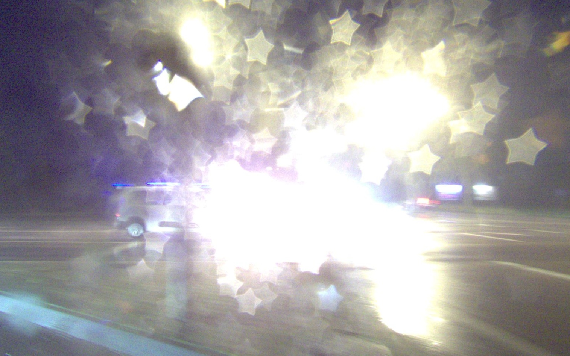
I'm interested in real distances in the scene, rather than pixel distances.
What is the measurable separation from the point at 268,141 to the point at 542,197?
39515 mm

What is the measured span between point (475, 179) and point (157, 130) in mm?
41015

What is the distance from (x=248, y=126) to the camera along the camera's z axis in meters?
6.21

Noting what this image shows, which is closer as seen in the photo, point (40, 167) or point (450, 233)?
point (450, 233)

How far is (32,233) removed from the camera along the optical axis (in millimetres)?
15619

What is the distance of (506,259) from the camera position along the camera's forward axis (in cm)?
833

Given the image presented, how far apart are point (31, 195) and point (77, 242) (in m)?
31.0

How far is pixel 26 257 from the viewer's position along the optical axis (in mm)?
9129

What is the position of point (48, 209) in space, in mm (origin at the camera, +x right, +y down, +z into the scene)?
(-24511, 3109, 37435)

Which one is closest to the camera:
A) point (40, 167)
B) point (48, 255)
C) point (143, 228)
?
point (48, 255)

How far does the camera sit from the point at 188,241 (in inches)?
496

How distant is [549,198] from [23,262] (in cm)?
4194

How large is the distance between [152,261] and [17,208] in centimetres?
3319

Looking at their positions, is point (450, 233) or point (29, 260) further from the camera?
point (450, 233)

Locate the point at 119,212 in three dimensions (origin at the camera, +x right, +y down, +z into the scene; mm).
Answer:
(-5780, 1162, 12750)

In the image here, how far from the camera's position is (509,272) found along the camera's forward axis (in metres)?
7.21

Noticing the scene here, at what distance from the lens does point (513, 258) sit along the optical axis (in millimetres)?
8299

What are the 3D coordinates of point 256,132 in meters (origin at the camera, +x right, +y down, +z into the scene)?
(-0.48, -0.72, 6.21)

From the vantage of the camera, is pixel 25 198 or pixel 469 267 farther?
pixel 25 198

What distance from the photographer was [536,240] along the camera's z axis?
473 inches

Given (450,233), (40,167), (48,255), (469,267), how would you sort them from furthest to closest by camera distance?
(40,167), (450,233), (48,255), (469,267)

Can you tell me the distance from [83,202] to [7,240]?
3036cm

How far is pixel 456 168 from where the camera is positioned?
39.9 m
